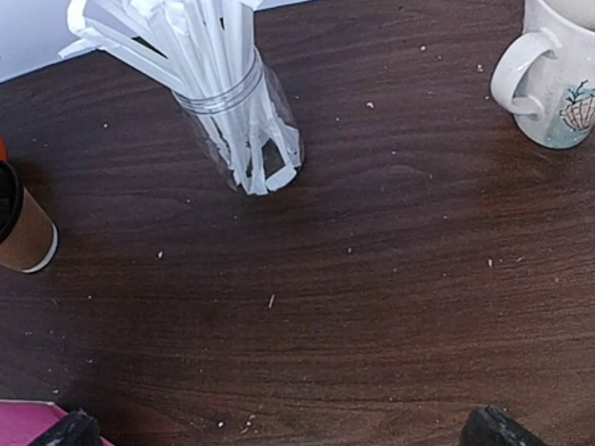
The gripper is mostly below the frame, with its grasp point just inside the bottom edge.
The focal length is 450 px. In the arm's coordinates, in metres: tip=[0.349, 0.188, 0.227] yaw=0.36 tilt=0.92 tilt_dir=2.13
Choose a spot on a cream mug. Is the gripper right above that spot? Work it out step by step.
Cream mug: at (558, 74)
Spot straight below the gripper: (360, 425)
Offset right in the picture: about 0.164 m
Offset up in the picture: about 0.196 m
Picture right, in the arm's axes = (cos(yaw), sin(yaw)) = (cos(0.36), sin(0.36)) = (0.936, 0.352)
Picture up, in the arm's axes = (-sin(yaw), cos(yaw)) = (-0.352, 0.936)
Move = offset right * picture right + offset up * picture up = 0.164 * (0.936, 0.352) + 0.196 * (-0.352, 0.936) = (0.085, 0.241) m
Goal = tip + move = (0.349, 0.188) + (0.085, 0.241) = (0.434, 0.429) m
Length of the move = sqrt(0.085^2 + 0.241^2) = 0.256 m
Lined up (within 0.02 m)? 0.256 >= 0.02, so no
